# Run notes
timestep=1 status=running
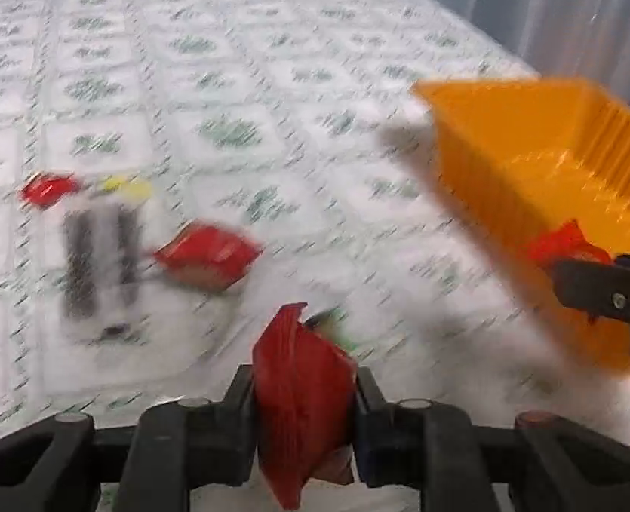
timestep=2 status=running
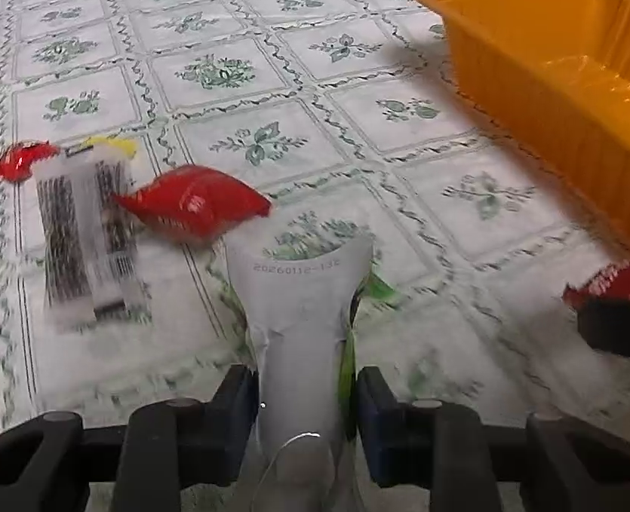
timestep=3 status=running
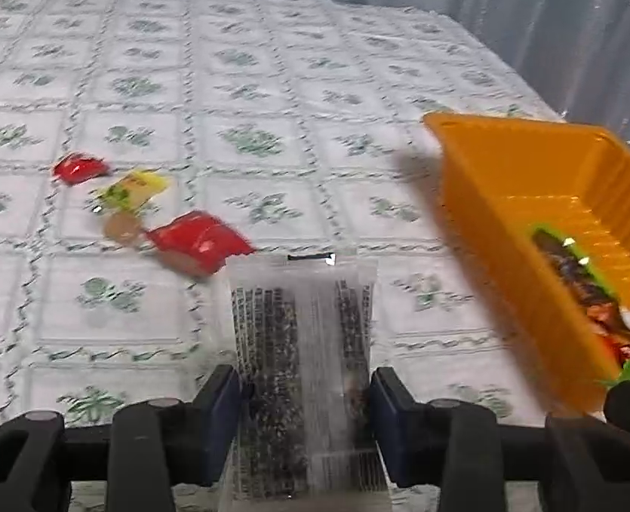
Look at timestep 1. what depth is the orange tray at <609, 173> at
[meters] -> ~0.447 m.
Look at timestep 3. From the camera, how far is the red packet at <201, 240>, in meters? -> ~0.312 m.
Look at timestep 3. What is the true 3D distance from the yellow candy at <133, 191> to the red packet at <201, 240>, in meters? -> ~0.091 m.
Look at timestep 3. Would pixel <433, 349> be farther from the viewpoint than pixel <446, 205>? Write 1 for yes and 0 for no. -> 0
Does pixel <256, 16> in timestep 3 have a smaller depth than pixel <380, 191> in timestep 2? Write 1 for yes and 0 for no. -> 0
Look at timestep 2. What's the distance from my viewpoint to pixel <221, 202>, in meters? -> ~0.240 m.
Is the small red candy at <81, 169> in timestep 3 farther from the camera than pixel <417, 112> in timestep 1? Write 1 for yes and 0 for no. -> 0
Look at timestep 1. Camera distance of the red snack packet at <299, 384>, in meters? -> ~0.118 m.
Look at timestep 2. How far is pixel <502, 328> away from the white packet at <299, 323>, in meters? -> ~0.117 m.
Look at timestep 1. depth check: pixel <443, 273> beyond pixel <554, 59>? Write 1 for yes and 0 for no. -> 0
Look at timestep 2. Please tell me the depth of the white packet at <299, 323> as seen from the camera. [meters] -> ~0.154 m.
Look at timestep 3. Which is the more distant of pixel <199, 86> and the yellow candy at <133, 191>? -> Pixel <199, 86>.
